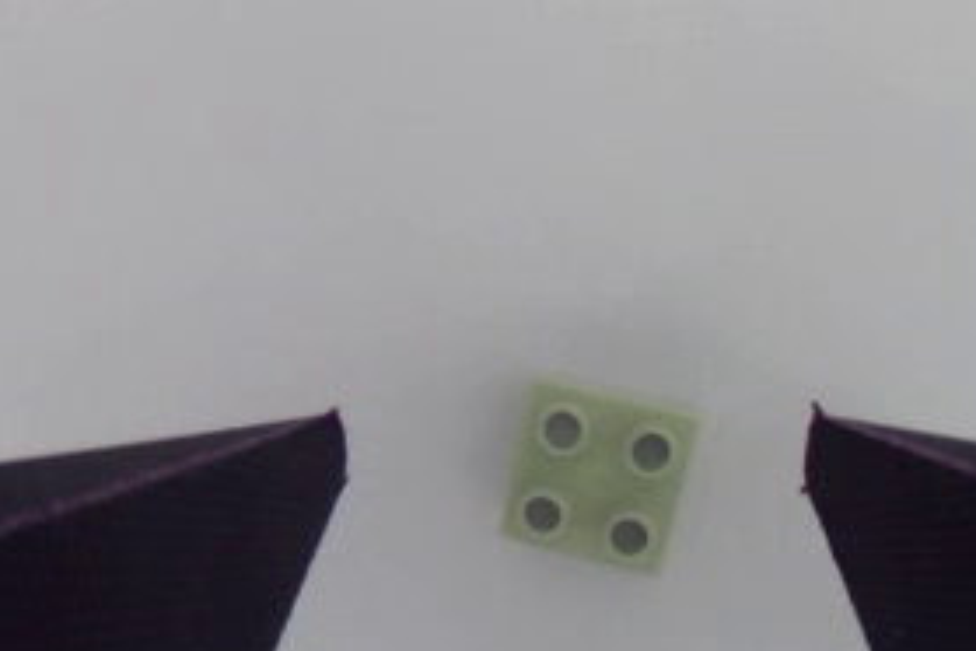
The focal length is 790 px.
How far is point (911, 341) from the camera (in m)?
0.15
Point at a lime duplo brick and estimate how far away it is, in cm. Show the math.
Pixel: (606, 488)
Edges: (516, 455), (679, 494)
Size in the image = sqrt((679 - 516)**2 + (494 - 455)**2) = 168 px
Actual size ~ 3.2 cm
Depth = focal length * actual size / size in the image = 790 * 3.2 / 168 = 15.0 cm
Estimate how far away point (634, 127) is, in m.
0.17
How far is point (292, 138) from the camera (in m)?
0.18
